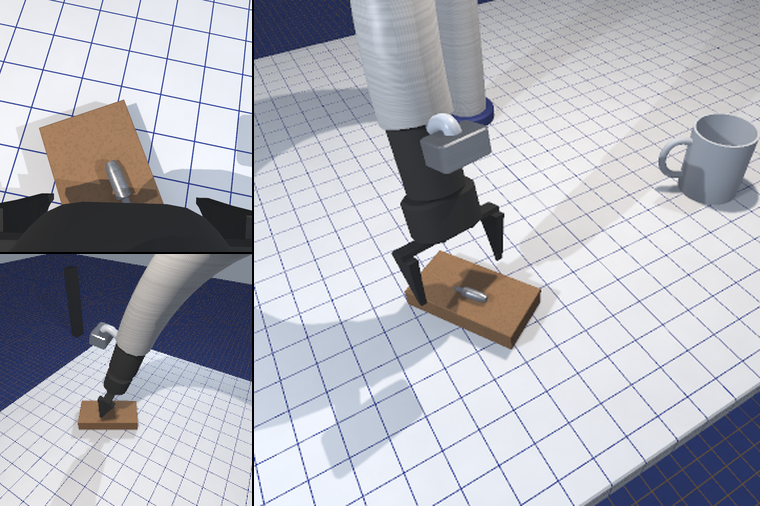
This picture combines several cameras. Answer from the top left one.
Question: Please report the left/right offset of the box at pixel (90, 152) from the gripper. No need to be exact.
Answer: Taken left-right from the claw, the box at pixel (90, 152) is located 3 cm to the left.

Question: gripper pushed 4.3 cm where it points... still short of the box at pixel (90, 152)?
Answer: no

